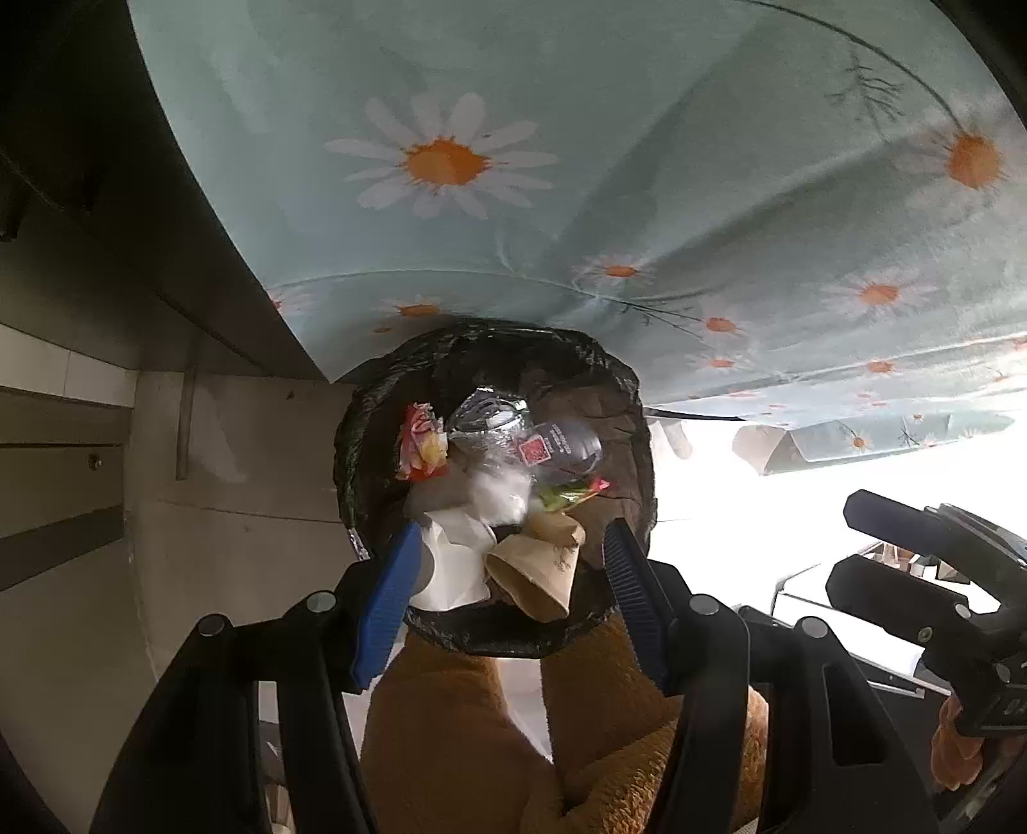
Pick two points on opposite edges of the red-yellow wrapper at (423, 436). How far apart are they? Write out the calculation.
True size: about 6.3 cm
Edges: (422, 481), (424, 404)
Size in the image = sqrt((424 - 422)^2 + (481 - 404)^2) = 77 px
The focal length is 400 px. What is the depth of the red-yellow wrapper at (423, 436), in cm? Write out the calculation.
Depth = focal length * true size / size in the image = 400 * 6.3 / 77 = 32.7 cm
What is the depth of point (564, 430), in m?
0.341
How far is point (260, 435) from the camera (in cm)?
64.8
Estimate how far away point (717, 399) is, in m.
0.373
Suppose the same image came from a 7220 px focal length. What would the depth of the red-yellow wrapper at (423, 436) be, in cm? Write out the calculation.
Depth = focal length * true size / size in the image = 7220 * 6.3 / 77 = 590.7 cm
